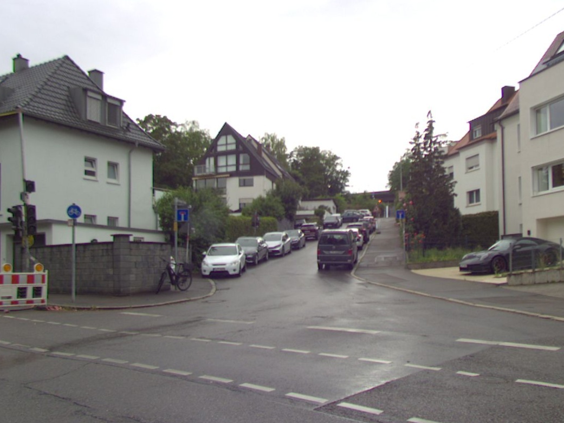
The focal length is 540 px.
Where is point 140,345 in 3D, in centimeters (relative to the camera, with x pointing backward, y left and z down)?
(-1758, 461, 426)

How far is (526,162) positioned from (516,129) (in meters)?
3.94

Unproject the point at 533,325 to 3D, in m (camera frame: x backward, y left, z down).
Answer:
(-9.45, -4.53, 2.01)

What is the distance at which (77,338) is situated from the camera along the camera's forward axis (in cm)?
1015

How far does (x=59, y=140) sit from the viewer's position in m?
26.8

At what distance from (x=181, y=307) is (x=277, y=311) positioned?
3.30m

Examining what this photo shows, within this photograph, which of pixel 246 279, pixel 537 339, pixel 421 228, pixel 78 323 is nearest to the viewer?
pixel 537 339

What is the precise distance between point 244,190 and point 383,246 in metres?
32.1

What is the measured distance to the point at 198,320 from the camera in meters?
11.9

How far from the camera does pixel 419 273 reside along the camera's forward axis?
24355mm

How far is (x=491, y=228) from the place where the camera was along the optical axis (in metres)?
33.8

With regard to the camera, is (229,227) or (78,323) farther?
(229,227)

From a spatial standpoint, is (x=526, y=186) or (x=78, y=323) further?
(x=526, y=186)

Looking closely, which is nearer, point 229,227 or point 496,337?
point 496,337

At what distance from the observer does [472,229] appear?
110ft

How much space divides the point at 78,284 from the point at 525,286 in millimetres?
14860

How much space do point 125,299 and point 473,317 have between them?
10.8 m

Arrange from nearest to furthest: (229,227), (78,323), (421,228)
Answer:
(78,323)
(421,228)
(229,227)

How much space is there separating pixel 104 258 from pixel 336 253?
41.1 ft

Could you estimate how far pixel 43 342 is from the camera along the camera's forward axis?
32.5 ft

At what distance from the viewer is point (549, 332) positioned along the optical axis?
8564 millimetres

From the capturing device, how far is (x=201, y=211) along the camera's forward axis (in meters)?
28.5

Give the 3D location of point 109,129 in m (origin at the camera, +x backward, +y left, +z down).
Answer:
(-29.24, 9.08, -4.16)
